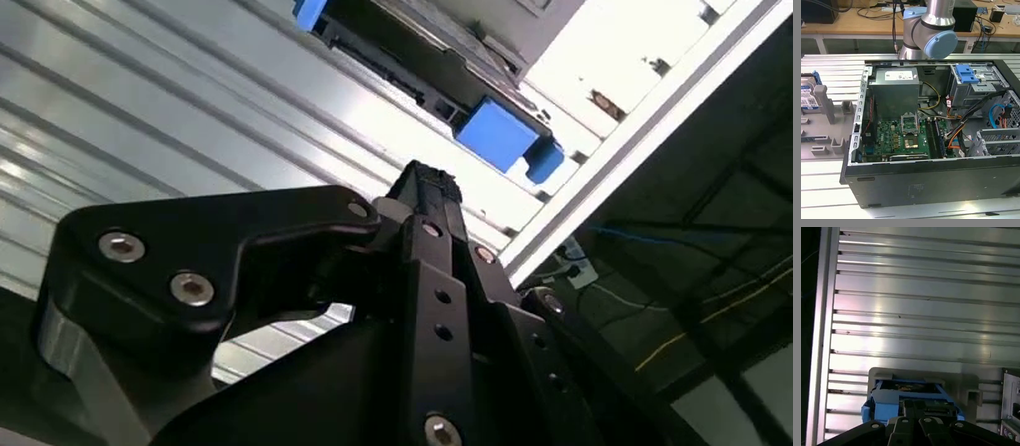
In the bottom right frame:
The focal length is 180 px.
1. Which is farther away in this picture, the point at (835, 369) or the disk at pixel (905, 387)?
the point at (835, 369)
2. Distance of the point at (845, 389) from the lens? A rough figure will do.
354 millimetres
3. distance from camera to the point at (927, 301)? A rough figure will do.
366 millimetres
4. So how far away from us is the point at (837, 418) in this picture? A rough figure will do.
351 millimetres
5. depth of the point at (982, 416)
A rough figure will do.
365 millimetres
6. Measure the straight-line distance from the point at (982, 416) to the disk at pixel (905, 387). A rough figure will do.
186 millimetres
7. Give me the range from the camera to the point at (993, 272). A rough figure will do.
374 millimetres
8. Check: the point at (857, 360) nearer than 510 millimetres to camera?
yes
